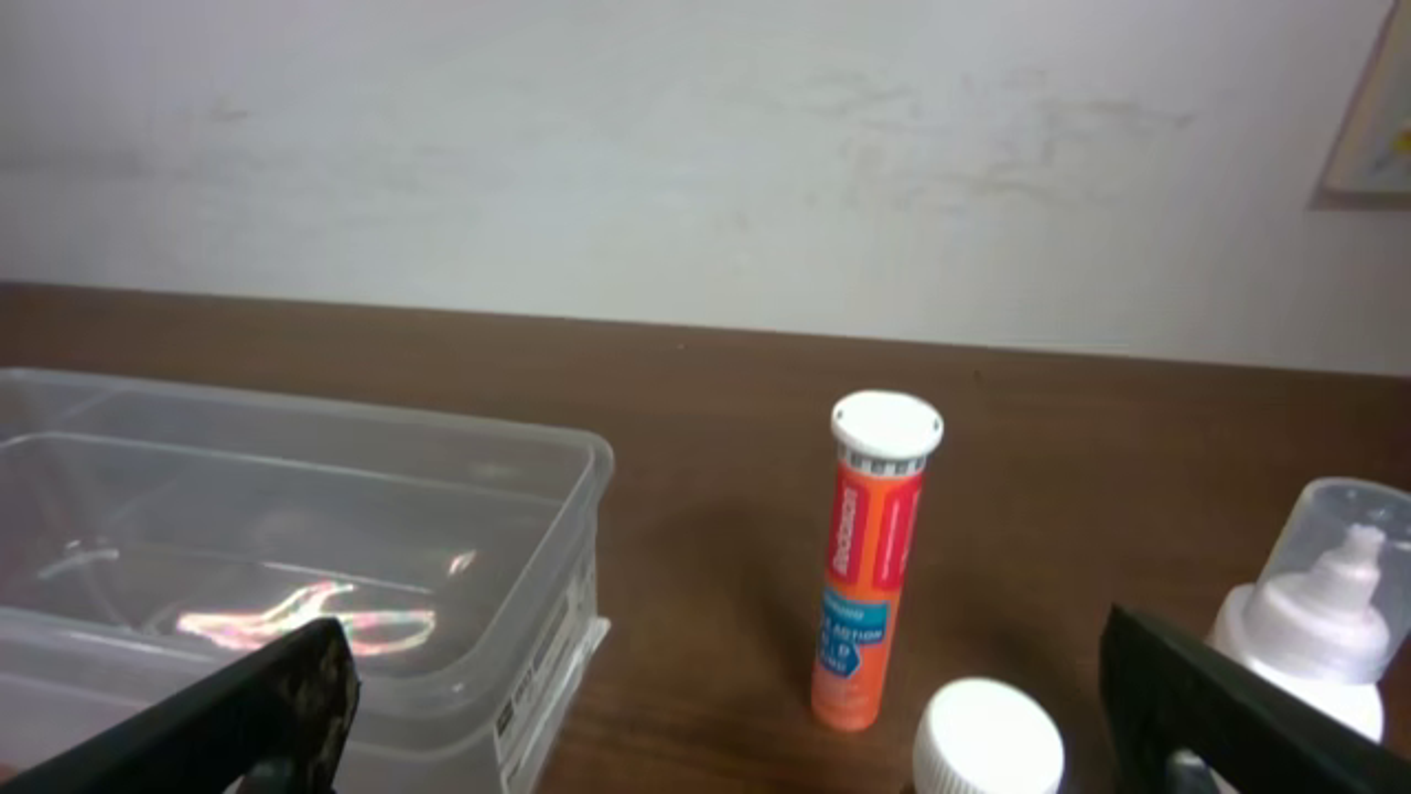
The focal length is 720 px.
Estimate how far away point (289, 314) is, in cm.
65.1
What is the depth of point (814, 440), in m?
0.468
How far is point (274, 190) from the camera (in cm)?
63.2
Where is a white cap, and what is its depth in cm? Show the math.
Position in the image: (986, 750)
Opposite edges: (918, 735), (1059, 735)
Size in pixels = 1059 - 918 = 141 px
Real size ~ 3.0 cm
Distance from the camera = focal length * real size / size in pixels = 720 * 3.0 / 141 = 15.3 cm
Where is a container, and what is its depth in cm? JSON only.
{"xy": [889, 428], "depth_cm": 21.9}
